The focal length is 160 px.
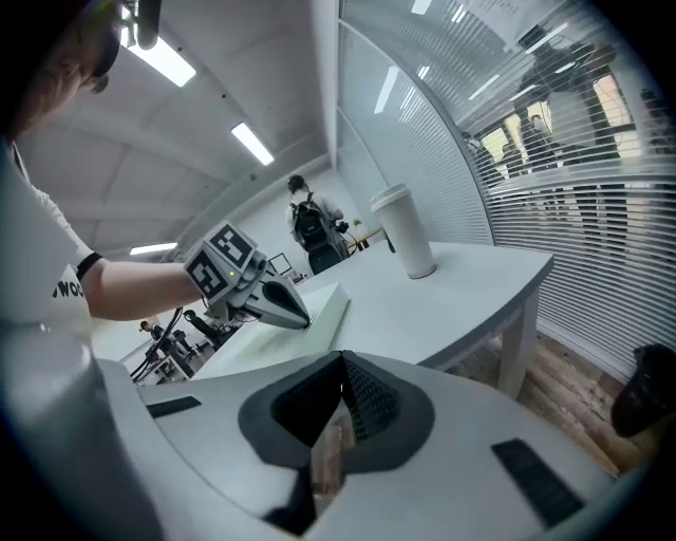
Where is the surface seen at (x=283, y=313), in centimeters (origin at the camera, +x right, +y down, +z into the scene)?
(-8.7, 6.1, 22.7)

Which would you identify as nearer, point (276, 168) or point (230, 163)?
point (230, 163)

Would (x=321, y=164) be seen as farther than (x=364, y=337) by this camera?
Yes

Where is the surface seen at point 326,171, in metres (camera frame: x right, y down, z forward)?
(-0.366, -2.459, 3.510)

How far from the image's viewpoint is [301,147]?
128.77 inches

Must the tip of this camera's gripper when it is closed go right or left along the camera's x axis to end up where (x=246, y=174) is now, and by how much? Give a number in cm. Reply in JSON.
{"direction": "left", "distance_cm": 195.0}

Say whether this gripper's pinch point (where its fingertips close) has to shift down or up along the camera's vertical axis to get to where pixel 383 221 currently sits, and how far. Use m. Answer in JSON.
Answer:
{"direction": "up", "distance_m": 0.153}

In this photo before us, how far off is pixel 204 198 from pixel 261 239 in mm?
1904

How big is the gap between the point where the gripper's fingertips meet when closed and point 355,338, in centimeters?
17.1

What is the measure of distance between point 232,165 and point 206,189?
2.960 ft

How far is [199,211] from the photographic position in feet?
11.04

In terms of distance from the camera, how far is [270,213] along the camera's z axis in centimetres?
372.3

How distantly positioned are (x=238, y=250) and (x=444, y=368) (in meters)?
0.30

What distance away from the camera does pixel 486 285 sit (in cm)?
18.7

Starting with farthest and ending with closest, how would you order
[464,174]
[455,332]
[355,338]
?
[464,174]
[355,338]
[455,332]

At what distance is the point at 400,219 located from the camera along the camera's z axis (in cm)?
27.7

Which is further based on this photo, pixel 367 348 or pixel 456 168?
pixel 456 168

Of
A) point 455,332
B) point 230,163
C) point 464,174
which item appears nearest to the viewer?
point 455,332

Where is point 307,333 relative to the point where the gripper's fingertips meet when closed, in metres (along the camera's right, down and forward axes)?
(-0.045, 0.040, 0.126)

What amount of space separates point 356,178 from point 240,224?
10.610 feet

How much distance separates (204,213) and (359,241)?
365.5 cm

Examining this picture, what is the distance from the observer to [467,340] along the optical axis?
0.15 meters

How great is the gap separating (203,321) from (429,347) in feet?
8.74

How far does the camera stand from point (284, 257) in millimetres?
3649

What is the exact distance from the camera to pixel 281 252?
3.88m

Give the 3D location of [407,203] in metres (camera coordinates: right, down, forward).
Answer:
(0.121, -0.128, 0.271)

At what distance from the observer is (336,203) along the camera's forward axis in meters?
3.61
